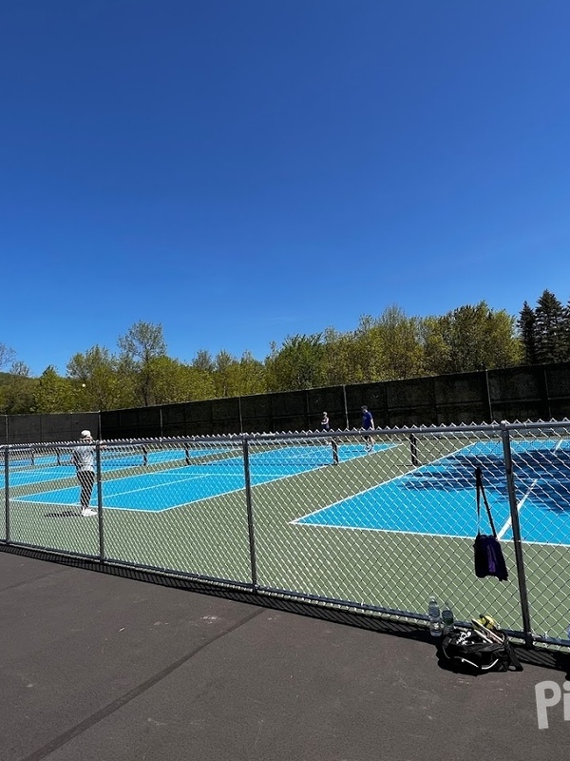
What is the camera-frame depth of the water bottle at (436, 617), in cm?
372.3
